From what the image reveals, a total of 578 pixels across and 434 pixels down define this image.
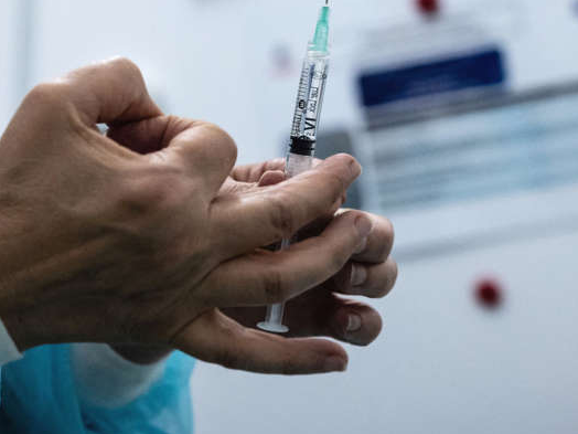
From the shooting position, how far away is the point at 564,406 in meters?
1.16

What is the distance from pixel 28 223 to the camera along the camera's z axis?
0.54 meters

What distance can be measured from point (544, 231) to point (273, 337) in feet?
2.03

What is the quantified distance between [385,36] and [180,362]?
21.0 inches

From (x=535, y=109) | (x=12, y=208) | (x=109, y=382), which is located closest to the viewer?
(x=12, y=208)

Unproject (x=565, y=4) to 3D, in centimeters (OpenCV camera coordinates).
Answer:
(33, -25, 115)

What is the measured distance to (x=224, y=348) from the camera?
59 cm

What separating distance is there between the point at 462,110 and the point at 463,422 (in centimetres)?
37

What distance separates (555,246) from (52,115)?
0.77m

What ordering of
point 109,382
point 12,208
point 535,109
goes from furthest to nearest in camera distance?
1. point 535,109
2. point 109,382
3. point 12,208

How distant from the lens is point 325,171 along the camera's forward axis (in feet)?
1.98

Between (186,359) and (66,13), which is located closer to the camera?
(186,359)

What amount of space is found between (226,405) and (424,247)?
0.32m

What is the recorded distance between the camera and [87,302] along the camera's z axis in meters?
0.55

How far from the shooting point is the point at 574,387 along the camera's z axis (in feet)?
3.81

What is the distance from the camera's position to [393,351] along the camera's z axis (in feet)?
3.96

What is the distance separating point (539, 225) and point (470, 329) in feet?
0.49

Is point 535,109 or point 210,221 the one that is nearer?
point 210,221

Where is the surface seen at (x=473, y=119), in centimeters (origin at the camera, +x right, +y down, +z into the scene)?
(22, -11, 117)

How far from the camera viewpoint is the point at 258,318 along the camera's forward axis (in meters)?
0.75

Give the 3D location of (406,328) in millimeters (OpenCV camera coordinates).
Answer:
(141, 132, 1201)

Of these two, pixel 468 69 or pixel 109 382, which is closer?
pixel 109 382

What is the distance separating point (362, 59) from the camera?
3.94 ft
